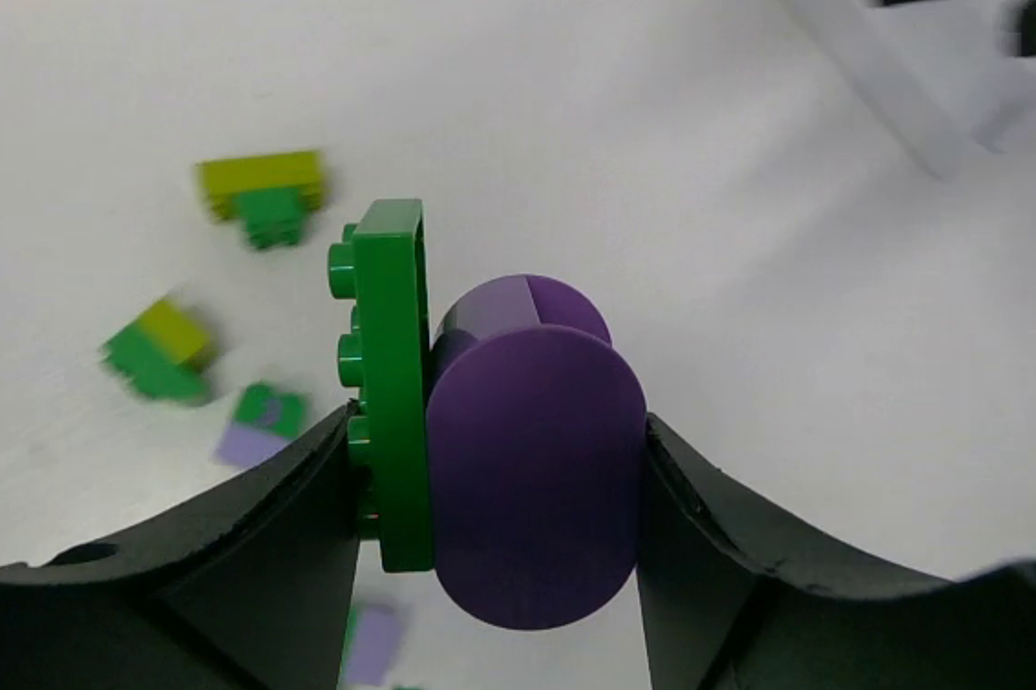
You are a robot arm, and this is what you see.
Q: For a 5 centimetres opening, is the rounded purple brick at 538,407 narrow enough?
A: Yes.
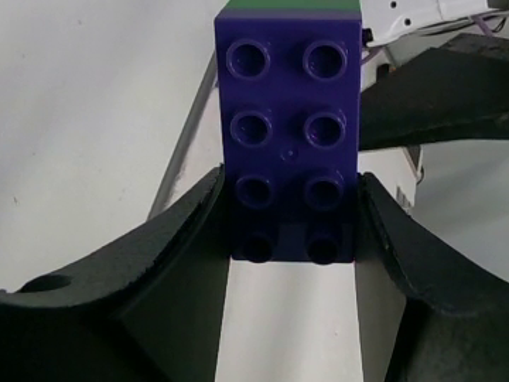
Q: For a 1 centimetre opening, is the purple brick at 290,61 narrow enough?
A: No.
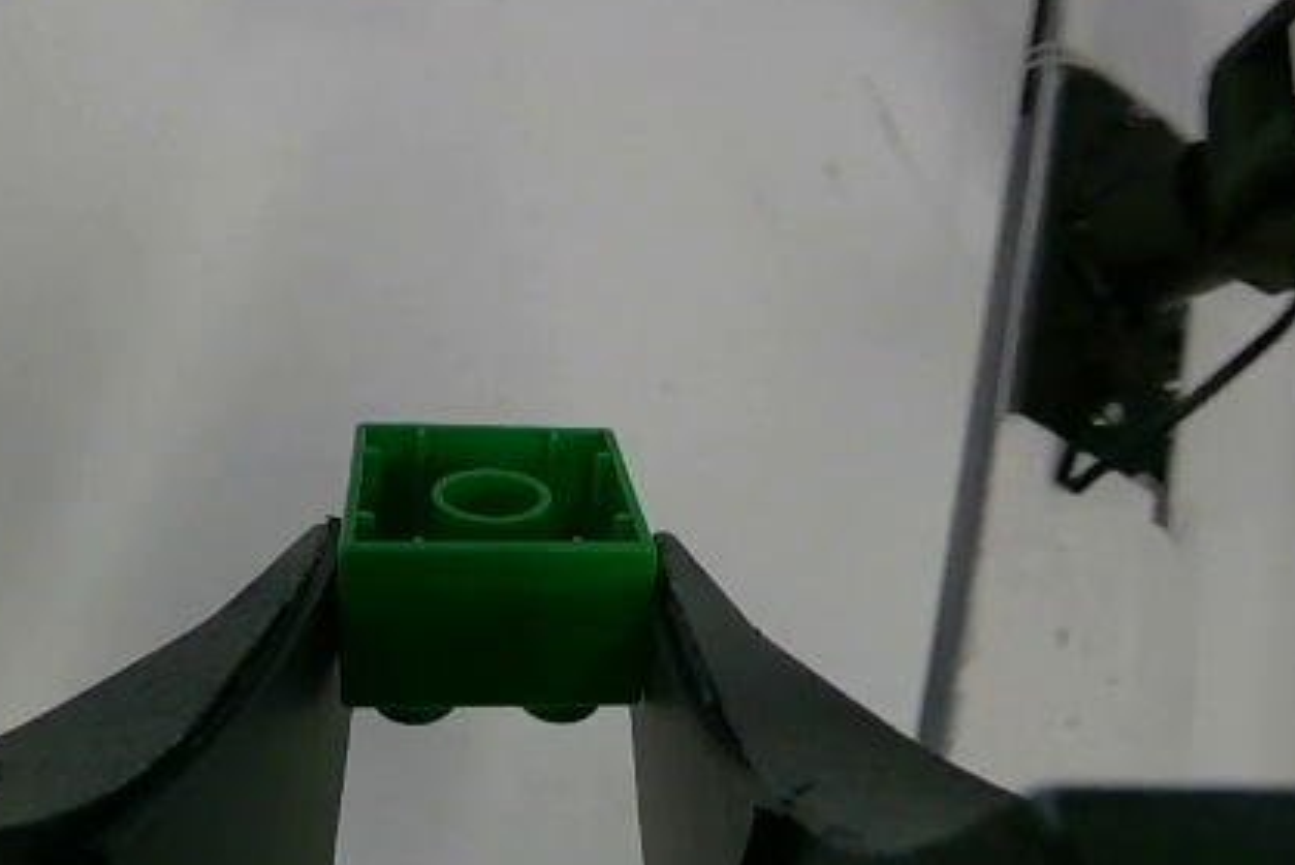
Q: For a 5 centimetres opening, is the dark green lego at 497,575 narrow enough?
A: Yes.
